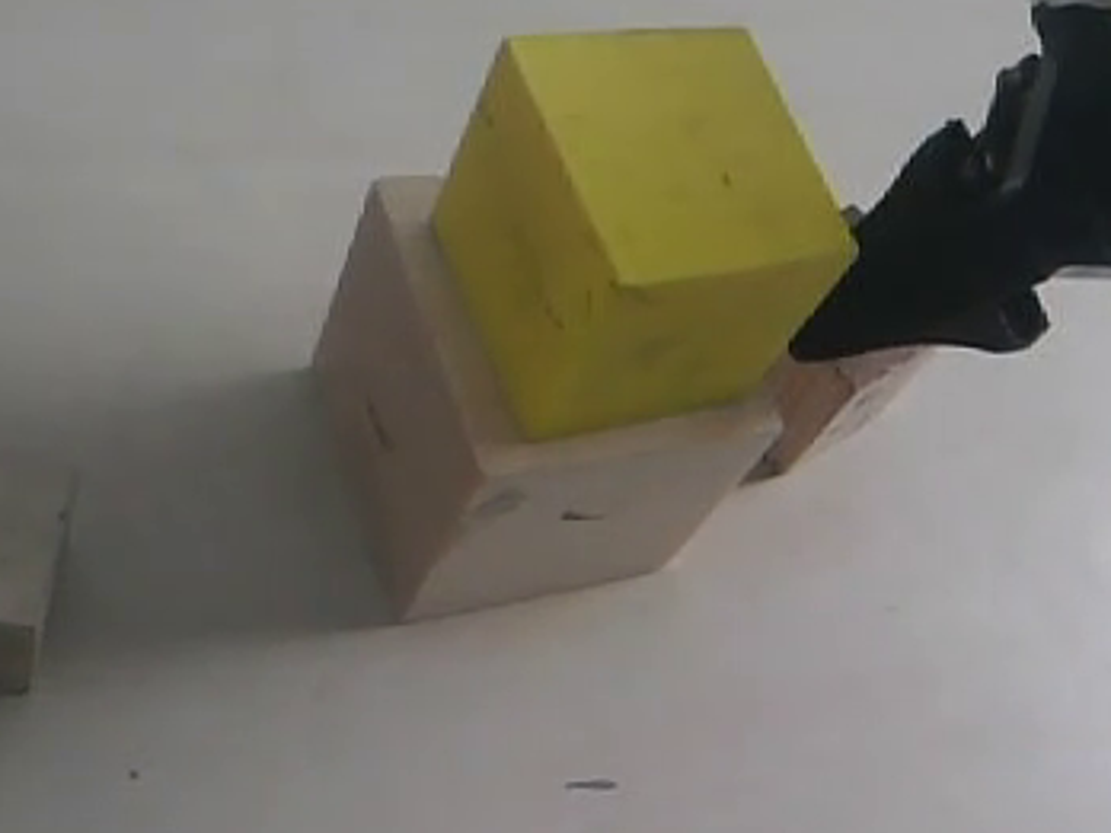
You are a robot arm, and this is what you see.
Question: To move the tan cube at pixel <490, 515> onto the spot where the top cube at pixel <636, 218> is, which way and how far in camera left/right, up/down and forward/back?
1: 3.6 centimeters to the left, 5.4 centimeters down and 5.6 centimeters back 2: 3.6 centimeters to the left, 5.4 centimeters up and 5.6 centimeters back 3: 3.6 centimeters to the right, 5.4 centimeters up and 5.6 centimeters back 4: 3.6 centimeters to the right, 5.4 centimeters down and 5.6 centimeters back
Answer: 3

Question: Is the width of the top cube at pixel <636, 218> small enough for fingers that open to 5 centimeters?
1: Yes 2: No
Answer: 2

